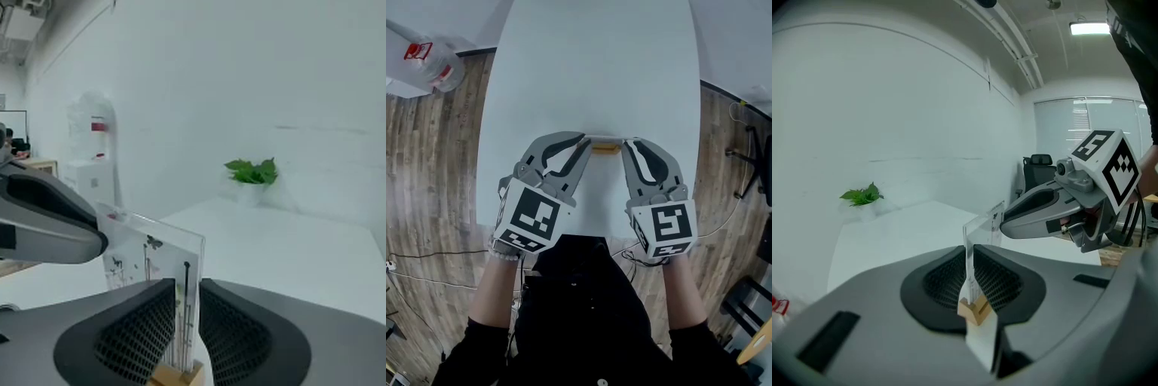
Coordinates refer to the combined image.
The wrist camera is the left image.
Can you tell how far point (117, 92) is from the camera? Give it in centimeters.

Close to 114.4 centimeters.

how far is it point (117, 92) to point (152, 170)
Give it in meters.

Around 0.620 meters.

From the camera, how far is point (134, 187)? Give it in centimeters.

It's about 119.7 centimeters away.

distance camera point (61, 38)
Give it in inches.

That's 66.3 inches.

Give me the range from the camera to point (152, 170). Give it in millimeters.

1068 millimeters, roughly.

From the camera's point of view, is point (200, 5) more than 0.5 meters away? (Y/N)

Y

